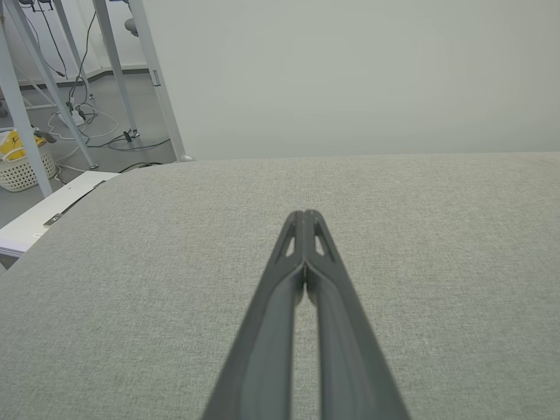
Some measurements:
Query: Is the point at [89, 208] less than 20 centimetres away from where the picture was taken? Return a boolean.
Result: False
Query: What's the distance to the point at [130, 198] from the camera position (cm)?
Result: 41.2 centimetres.
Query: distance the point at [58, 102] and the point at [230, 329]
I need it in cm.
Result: 137.9 centimetres.
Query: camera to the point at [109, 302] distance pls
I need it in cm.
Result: 26.8 centimetres.
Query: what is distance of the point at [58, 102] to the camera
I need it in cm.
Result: 116.1 centimetres.
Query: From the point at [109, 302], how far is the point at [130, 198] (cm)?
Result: 18.5 centimetres.
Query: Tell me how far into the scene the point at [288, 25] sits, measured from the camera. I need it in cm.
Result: 54.3 centimetres.
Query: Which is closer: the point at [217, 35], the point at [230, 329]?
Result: The point at [230, 329].
